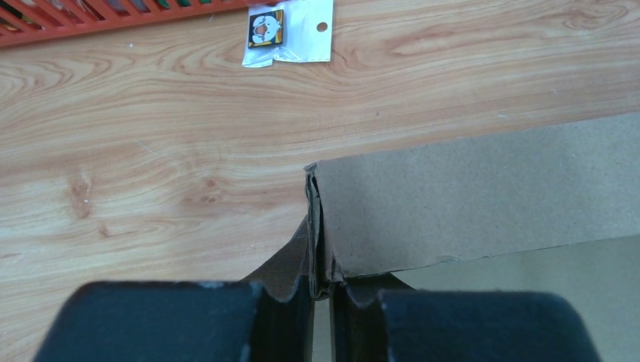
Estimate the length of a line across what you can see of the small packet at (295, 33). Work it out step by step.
True size ~ 6.0 cm
Opposite edges: (247, 33), (330, 33)
Size in pixels = 330 - 247 = 83 px
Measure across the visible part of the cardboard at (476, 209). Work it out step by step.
True size ~ 2.8 cm
Opposite edges: (465, 139), (484, 256)
Size in pixels = sqrt((484 - 465)**2 + (256 - 139)**2) = 119 px
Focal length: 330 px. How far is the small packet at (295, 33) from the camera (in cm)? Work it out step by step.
Depth = focal length * true size / size in pixels = 330 * 6.0 / 83 = 23.9 cm
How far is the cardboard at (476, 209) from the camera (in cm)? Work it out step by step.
Depth = focal length * true size / size in pixels = 330 * 2.8 / 119 = 7.8 cm
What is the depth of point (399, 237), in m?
0.074
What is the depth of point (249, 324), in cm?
3.1
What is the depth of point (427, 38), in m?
0.234
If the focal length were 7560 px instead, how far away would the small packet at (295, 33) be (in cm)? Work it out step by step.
Depth = focal length * true size / size in pixels = 7560 * 6.0 / 83 = 546.5 cm
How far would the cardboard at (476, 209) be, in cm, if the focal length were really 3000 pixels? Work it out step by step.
Depth = focal length * true size / size in pixels = 3000 * 2.8 / 119 = 70.6 cm
